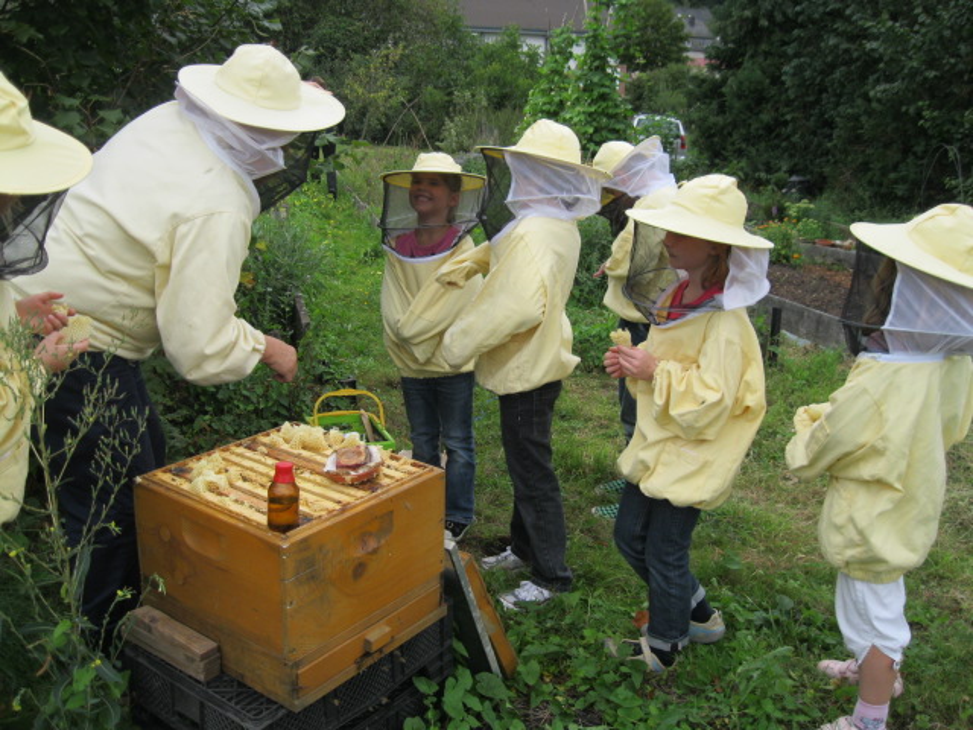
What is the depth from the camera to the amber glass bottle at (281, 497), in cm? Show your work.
Edge pixels: (283, 461), (283, 533)
Actual size across the line of sight ~ 17.5 cm
Size in pixels = 533 - 461 = 72 px
Focal length ~ 800 px
Depth = focal length * actual size / size in pixels = 800 * 17.5 / 72 = 194.4 cm
